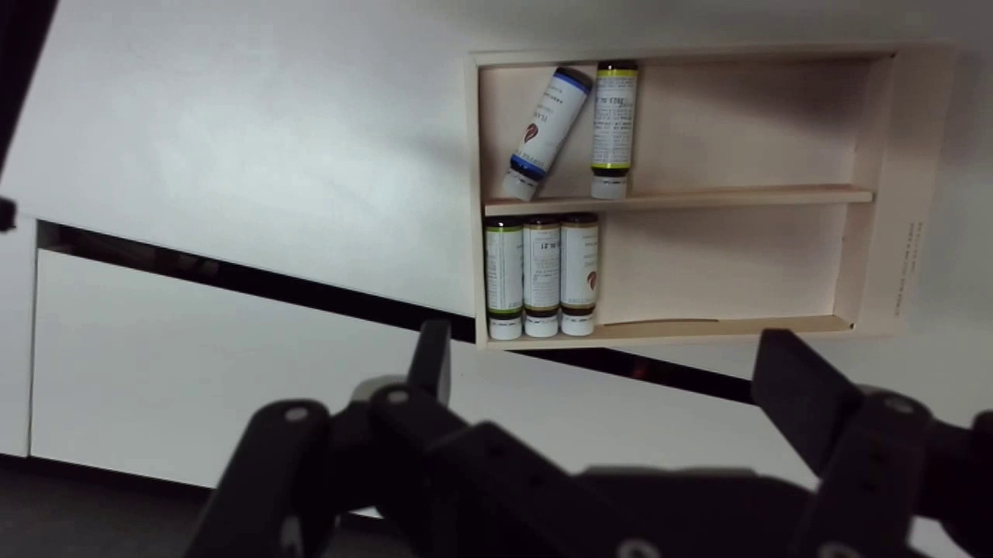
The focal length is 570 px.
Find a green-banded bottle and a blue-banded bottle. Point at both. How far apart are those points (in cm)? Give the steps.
Green-banded bottle: at (505, 270), depth ≈ 35.6 cm
Blue-banded bottle: at (549, 128), depth ≈ 33.1 cm
Difference across the image ≈ 8.6 cm
Depth difference = 35.6 − 33.1 = 2.5 cm
Distance = √(difference across the image² + depth difference²) = √(8.6² + 2.5²) = 9.0 cm
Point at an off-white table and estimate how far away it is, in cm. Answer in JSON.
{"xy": [233, 155], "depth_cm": 35.0}
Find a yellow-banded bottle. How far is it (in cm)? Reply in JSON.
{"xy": [613, 125], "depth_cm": 33.4}
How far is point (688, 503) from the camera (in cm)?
9.0
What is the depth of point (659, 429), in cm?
42.1
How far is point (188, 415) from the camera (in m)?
0.40
